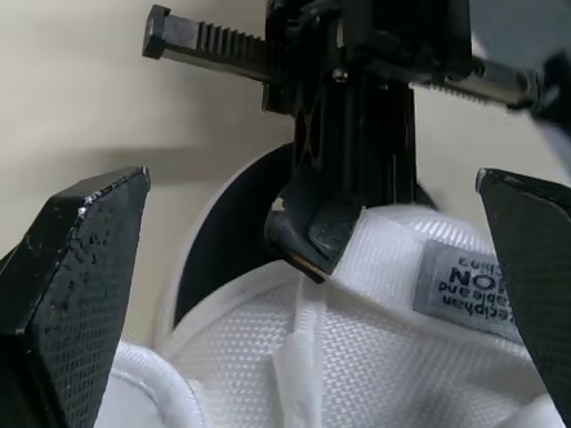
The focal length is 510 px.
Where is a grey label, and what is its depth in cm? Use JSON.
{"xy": [462, 290], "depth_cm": 10.5}
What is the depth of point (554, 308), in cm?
7.6
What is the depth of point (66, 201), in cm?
7.3
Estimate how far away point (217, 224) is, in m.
0.154
